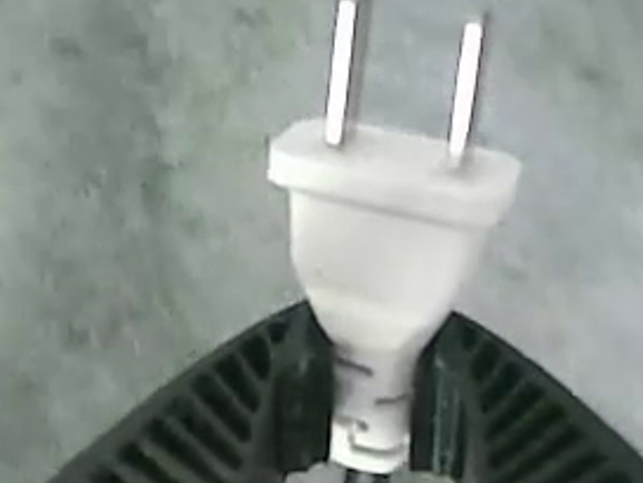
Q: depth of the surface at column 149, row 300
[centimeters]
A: 24.2
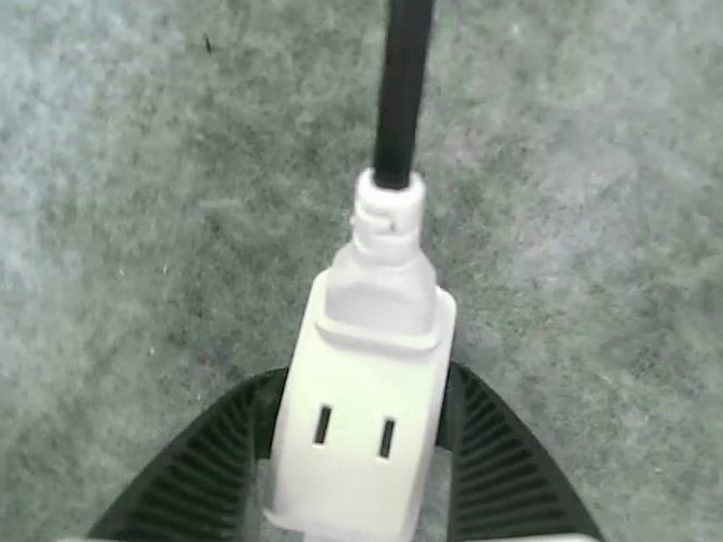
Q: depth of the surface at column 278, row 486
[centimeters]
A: 10.6
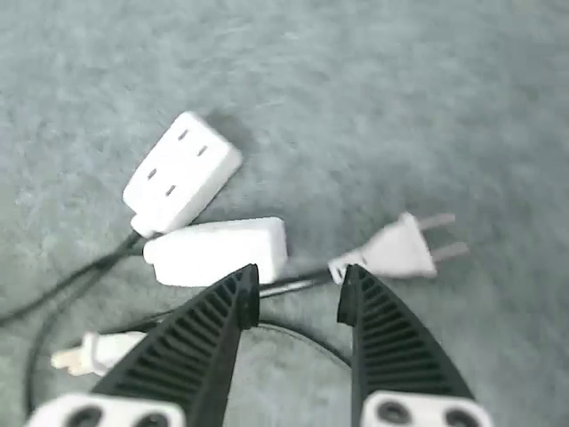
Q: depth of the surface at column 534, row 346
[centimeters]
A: 15.4
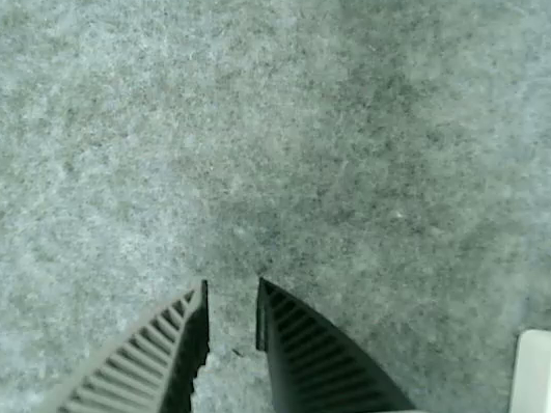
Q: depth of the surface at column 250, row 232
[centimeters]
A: 14.7
